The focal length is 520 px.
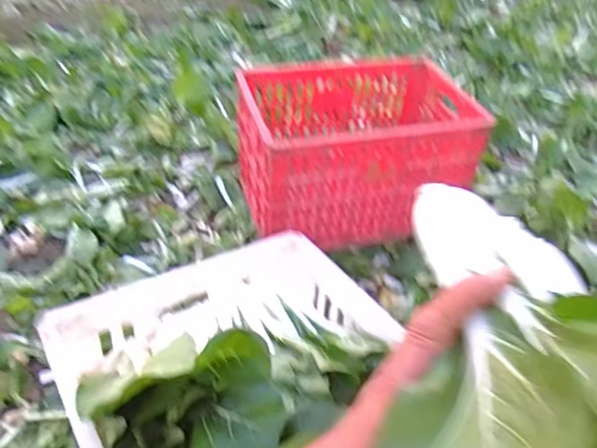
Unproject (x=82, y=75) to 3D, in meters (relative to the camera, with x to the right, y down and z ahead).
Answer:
(-0.763, -0.524, 1.823)

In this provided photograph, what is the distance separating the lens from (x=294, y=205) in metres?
1.102

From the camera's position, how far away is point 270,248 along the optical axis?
0.709 metres

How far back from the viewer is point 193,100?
1643mm

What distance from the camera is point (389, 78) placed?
4.465ft

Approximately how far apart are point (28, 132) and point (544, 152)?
5.235 feet

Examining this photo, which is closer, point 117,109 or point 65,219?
point 65,219

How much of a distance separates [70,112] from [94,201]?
538 millimetres

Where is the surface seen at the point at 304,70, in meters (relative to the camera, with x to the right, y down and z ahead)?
(0.014, -0.385, 1.293)

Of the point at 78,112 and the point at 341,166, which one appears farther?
the point at 78,112

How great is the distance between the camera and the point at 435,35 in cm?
262.9

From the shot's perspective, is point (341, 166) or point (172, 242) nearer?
point (341, 166)

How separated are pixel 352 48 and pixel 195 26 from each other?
742 mm

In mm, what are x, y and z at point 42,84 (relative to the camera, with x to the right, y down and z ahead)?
(-856, -465, 1727)

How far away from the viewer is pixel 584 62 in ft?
8.054

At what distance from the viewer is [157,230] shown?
3.967 ft

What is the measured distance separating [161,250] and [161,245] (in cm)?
1.3

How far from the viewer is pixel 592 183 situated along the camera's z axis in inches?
59.91

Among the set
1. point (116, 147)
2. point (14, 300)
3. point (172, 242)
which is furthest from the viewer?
point (116, 147)

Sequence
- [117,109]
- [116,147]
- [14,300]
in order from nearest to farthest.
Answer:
[14,300] → [116,147] → [117,109]

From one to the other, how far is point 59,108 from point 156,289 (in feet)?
4.183

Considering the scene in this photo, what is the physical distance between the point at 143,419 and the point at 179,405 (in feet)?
0.119

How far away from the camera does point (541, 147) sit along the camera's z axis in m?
1.692
